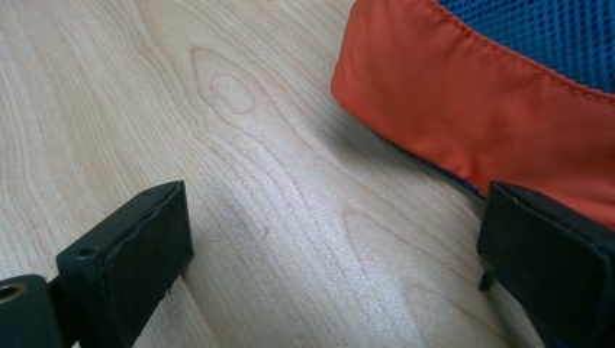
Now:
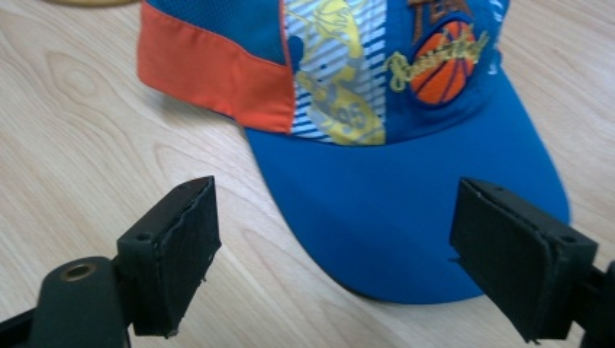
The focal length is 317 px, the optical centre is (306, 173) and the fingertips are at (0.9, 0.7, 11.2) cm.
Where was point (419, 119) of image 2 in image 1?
out of view
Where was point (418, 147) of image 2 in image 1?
out of view
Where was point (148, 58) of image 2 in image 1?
[368, 68]
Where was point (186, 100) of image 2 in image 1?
[400, 144]
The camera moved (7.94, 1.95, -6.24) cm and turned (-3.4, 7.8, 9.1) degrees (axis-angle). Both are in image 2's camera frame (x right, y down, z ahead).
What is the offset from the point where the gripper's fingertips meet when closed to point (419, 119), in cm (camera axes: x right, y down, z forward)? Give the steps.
In image 1: out of view, so can't triangulate
Depth by eye ≈ 13.2 cm
Right of the camera = (x − centre x) × depth / focal length = (419 − 306) × 13.2 / 317 = 4.7 cm
Down from the camera = (y − centre y) × depth / focal length = (119 − 173) × 13.2 / 317 = -2.2 cm
Offset = (right, down, depth) − fingertips = (4.7, -2.2, 13.2) − (0.9, 0.7, 11.2) = (3.8, -2.9, 2.0) cm
If I closed now, would that point be between the fingertips? no
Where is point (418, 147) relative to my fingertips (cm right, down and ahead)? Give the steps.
In image 1: out of view, so can't triangulate
Depth by eye ≈ 15.4 cm
Right of the camera = (x − centre x) × depth / focal length = (418 − 306) × 15.4 / 317 = 5.4 cm
Down from the camera = (y − centre y) × depth / focal length = (147 − 173) × 15.4 / 317 = -1.3 cm
Offset = (right, down, depth) − fingertips = (5.4, -1.3, 15.4) − (0.9, 0.7, 11.2) = (4.5, -2.0, 4.2) cm
If I closed now, would that point be between the fingertips? no
